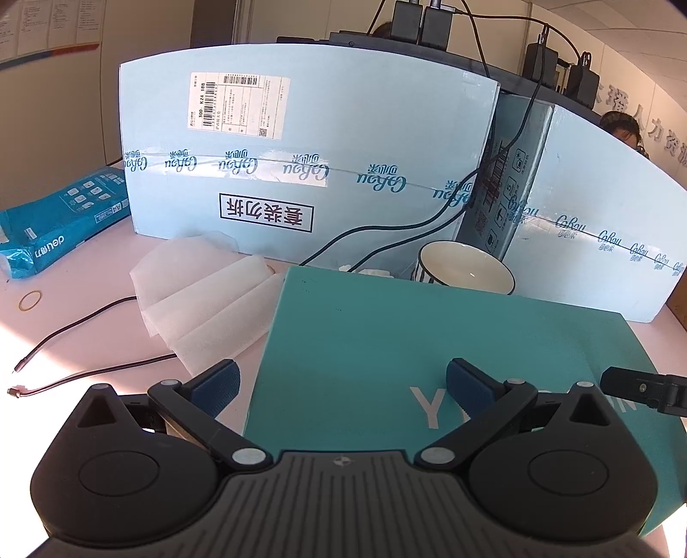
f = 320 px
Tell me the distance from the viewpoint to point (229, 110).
12 inches
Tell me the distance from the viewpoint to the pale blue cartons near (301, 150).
13 inches
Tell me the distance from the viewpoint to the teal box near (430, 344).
7 inches
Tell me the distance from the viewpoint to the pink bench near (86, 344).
10 inches
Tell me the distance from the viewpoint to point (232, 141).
13 inches
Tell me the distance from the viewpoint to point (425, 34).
12 inches
